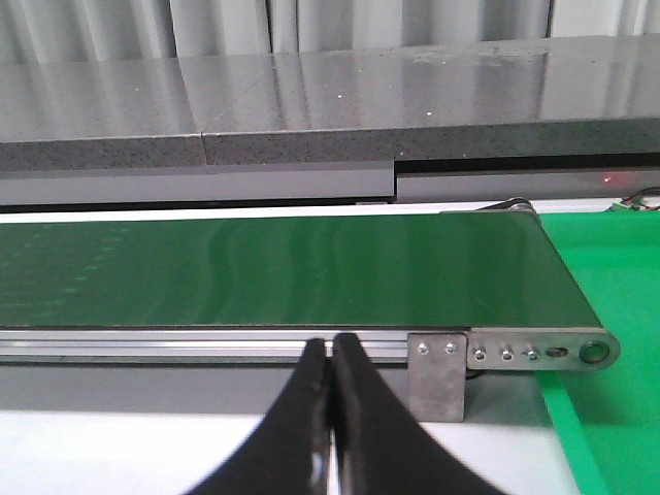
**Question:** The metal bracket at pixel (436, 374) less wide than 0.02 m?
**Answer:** no

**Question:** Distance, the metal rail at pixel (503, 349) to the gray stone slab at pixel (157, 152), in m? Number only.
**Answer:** 0.465

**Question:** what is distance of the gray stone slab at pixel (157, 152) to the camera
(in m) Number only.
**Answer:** 0.599

